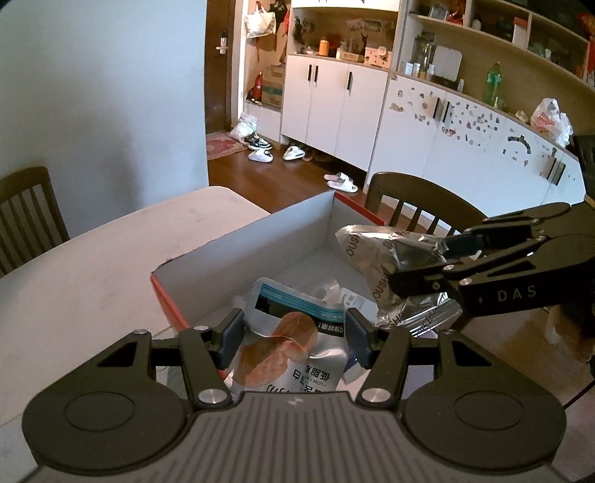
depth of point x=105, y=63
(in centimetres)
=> Depth: 66.9 centimetres.
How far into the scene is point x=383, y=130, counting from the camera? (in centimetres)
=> About 182.1 centimetres from the camera.
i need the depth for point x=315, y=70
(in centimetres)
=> It's about 199.3 centimetres away.
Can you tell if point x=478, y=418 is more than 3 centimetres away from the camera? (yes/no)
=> Yes
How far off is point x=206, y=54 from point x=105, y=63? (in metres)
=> Estimated: 2.046 metres.
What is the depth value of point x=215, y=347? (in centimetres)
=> Close to 9.3 centimetres.
